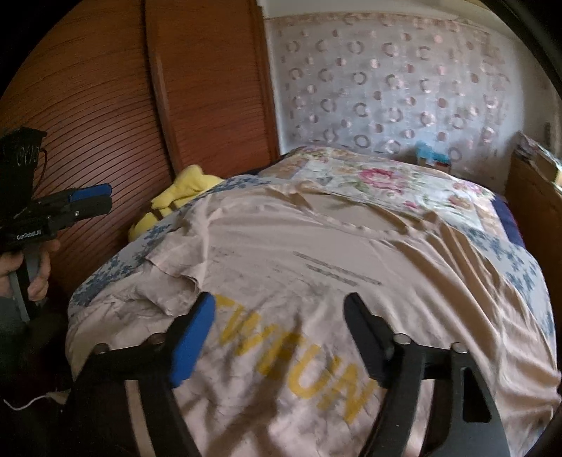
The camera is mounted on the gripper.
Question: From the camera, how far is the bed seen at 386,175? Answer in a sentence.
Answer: The bed seen at 386,175 sits 106.3 cm from the camera.

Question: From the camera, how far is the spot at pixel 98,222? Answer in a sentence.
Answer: The spot at pixel 98,222 sits 62.4 cm from the camera.

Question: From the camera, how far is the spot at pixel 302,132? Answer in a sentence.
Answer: The spot at pixel 302,132 sits 207.1 cm from the camera.

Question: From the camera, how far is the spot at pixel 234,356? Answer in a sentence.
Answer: The spot at pixel 234,356 sits 18.9 cm from the camera.

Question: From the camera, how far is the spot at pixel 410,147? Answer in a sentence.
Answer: The spot at pixel 410,147 sits 155.8 cm from the camera.

